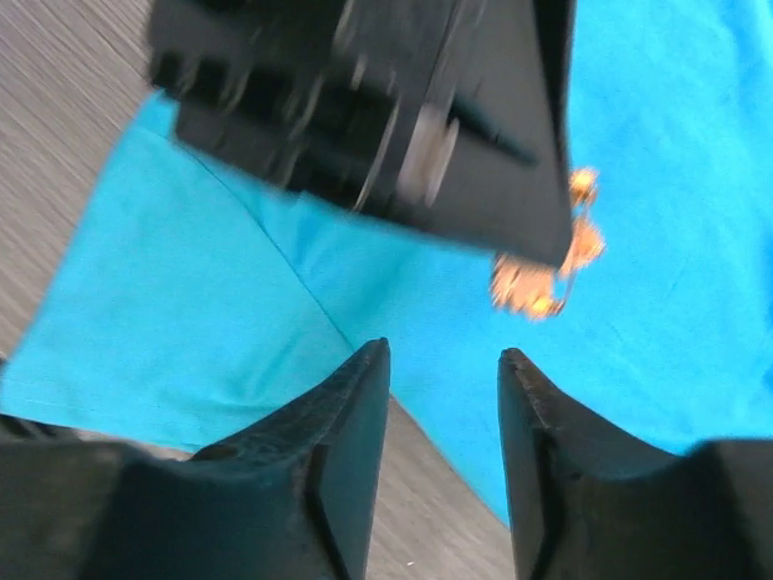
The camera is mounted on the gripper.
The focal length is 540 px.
Input: How far away along the pointing direction is the brooch from the gripper fingertips in mm? No need to be exact.
Output: approximately 16 millimeters
Input: distance left right from fingers to the brooch in mm? No need to be exact.
Output: 23 millimeters to the right
